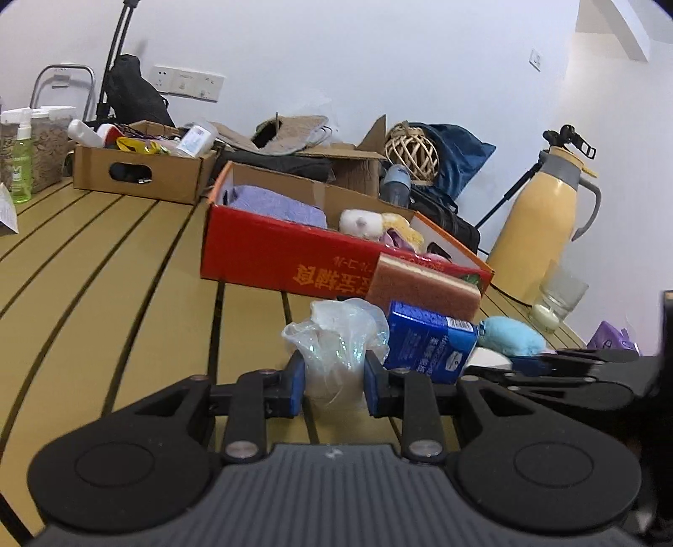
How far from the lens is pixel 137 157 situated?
354 mm

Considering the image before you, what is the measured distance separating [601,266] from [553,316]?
1.565 metres

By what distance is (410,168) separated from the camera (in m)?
0.940

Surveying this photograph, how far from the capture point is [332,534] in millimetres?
37

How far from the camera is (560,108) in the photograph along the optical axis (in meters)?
1.075

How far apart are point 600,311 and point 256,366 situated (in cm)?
207.3

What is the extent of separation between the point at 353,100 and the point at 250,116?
1.137 ft

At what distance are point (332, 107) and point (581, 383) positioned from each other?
1.024 meters

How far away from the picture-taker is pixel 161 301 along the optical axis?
22.3cm

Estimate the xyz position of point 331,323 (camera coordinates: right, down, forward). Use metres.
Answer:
(-0.002, 0.021, 0.153)

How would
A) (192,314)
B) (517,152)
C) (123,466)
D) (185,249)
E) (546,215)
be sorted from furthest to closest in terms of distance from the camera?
(517,152) → (546,215) → (185,249) → (192,314) → (123,466)

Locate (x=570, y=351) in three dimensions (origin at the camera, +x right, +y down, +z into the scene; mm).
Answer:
(210, 62, 216)

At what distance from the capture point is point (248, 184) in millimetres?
443

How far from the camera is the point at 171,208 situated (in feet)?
1.271

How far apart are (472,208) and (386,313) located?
3.868 feet

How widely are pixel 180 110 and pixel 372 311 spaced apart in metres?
0.999

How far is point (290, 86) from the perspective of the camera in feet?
2.839

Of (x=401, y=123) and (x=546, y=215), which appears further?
(x=401, y=123)

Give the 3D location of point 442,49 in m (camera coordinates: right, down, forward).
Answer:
(0.400, -0.859, 0.882)

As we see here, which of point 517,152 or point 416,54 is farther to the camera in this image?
point 517,152

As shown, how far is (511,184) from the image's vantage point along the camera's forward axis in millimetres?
1237

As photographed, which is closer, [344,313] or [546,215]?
[344,313]

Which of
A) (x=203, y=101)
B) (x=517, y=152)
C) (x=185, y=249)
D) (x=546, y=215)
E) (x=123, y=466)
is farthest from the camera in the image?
(x=517, y=152)
